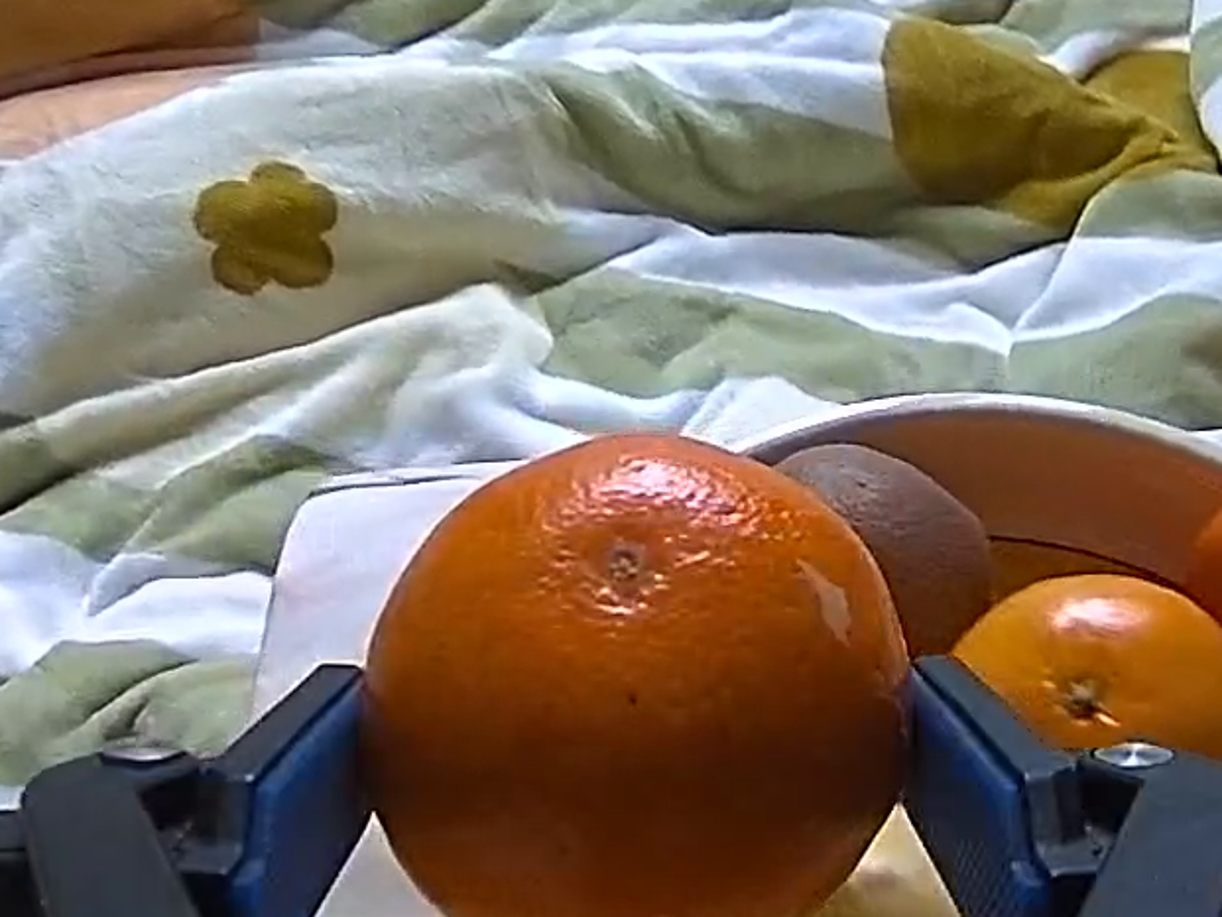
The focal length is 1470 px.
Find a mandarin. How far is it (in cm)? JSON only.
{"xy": [634, 675], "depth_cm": 12.2}
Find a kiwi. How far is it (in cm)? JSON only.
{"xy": [917, 534], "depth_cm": 25.7}
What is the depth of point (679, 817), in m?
0.121
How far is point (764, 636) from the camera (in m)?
0.126
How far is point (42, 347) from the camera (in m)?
0.579
